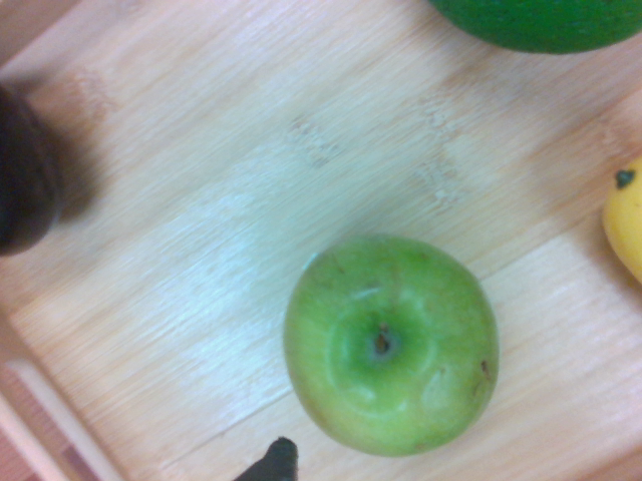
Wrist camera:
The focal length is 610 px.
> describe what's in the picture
A green apple sits in a light wooden tray, with a dark rounded object, a deep green object and a yellow object partly in view at the edges.
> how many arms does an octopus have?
An octopus has eight arms.
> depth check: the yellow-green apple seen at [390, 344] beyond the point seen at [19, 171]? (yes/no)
no
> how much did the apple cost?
Can't tell, the photo doesn't show any price.
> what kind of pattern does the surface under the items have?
It has a streaky wood grain with a few speckled, bamboo-like node marks.
